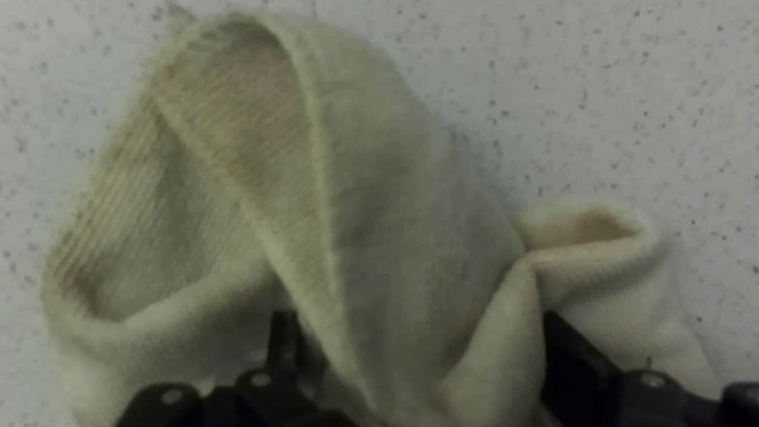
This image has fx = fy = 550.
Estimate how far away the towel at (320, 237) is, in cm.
15.5
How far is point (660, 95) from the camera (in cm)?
16.0
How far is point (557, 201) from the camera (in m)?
0.164
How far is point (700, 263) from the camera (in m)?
0.171
